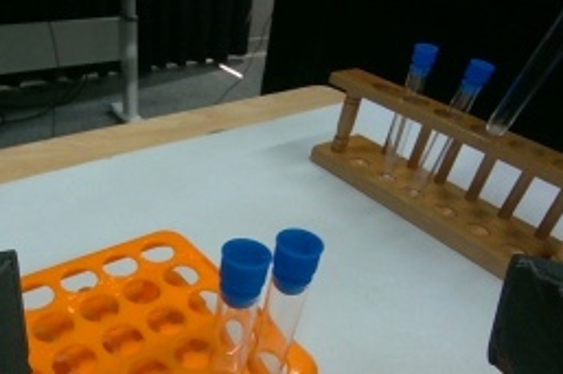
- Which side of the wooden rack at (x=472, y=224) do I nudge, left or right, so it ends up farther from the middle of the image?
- Left
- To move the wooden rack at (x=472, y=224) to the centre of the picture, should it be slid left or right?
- Left
